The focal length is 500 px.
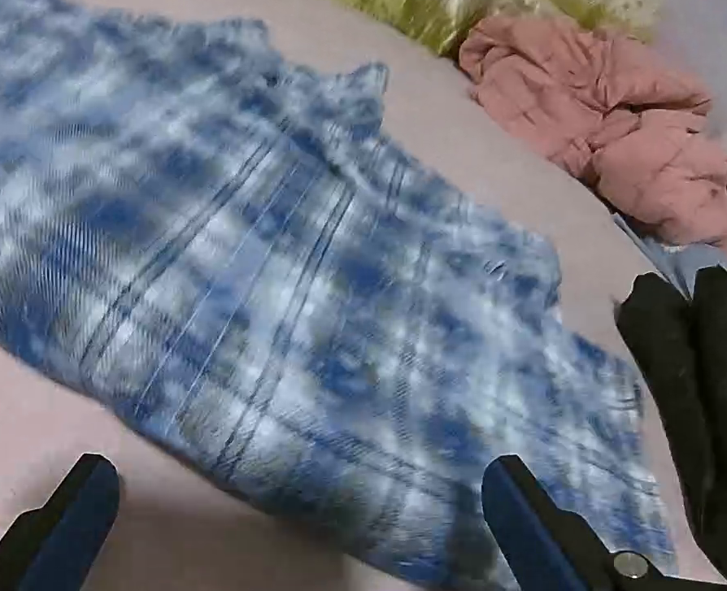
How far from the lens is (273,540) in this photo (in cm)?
12.1

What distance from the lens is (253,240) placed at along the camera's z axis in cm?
17.2

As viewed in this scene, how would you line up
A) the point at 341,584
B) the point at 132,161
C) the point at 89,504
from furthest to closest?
the point at 132,161 → the point at 341,584 → the point at 89,504

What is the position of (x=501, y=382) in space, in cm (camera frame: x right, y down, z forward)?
(5.4, 3.3, 18.7)

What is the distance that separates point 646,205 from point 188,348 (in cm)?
86.5

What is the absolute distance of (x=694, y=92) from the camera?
82.3cm

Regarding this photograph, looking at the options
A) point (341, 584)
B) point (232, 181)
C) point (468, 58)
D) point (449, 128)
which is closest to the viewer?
point (341, 584)

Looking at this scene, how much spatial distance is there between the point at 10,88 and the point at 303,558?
218 mm

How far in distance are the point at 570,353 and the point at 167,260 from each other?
0.189m

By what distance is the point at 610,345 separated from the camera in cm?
37.8

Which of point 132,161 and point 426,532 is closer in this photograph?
point 426,532

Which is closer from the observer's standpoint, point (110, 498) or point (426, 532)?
point (110, 498)

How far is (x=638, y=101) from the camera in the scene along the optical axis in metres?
0.851

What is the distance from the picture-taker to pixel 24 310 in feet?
0.369

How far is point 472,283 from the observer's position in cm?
23.6

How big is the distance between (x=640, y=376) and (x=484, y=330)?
24.7 cm

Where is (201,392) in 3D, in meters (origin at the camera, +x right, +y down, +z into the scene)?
(-0.041, 0.025, 0.121)

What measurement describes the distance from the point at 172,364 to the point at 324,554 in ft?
0.220

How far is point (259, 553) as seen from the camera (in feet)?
0.383

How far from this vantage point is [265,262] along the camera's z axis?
16.6 centimetres

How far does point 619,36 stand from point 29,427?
1218mm

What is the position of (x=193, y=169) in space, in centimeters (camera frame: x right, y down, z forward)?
(-6.5, -5.0, 18.1)

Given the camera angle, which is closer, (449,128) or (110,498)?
(110,498)
